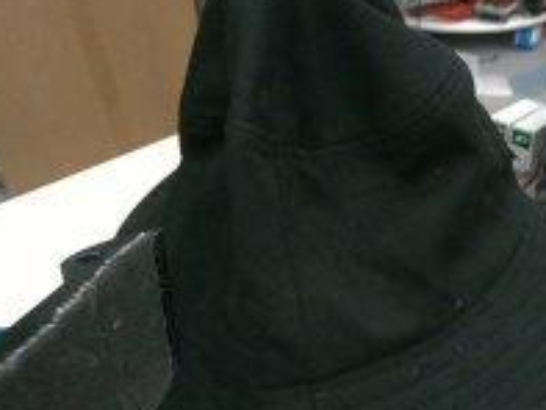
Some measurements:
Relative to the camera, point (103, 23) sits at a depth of 206.1 cm.
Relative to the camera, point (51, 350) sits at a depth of 6.7 cm.
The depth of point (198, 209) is 23.3 cm.
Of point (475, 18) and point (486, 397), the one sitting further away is point (475, 18).
